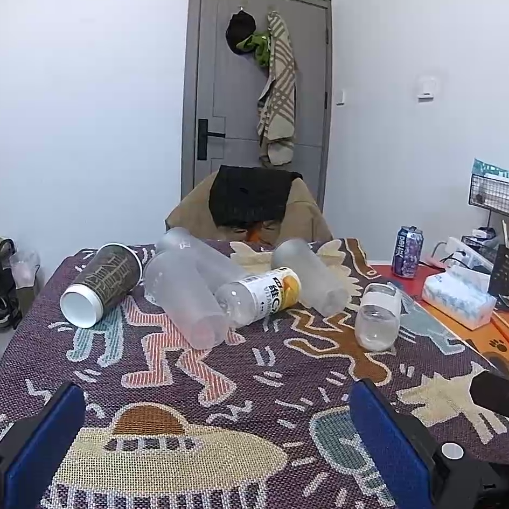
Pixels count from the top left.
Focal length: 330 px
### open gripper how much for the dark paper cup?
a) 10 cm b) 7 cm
b

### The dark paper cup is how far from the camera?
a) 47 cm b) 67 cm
a

